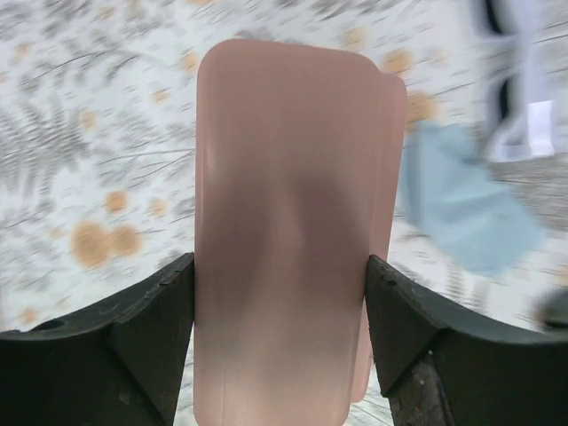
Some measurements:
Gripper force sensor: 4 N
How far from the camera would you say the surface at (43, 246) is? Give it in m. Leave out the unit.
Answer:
0.358
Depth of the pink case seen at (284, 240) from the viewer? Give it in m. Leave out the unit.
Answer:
0.132
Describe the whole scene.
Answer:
A smooth dusty-pink case with rounded corners fills the middle of the view, between two black gripper fingers. Behind it is a blurry white surface with a floral pattern of grey sprigs and orange-tan spots. A light blue cloth-like item and a white and black object lie to the right.
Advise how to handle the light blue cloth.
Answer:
Pinch it gently by an edge or a raised fold and lift it slowly, since it looks soft and thin.
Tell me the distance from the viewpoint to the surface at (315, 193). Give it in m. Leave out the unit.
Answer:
0.130
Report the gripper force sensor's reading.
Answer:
The gripper force sensor reads 4 N.
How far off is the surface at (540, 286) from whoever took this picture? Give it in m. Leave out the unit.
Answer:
0.258
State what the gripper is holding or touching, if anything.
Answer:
The black gripper fingers are on either side of a smooth, rounded, dusty-pink case and appear to be gripping it.
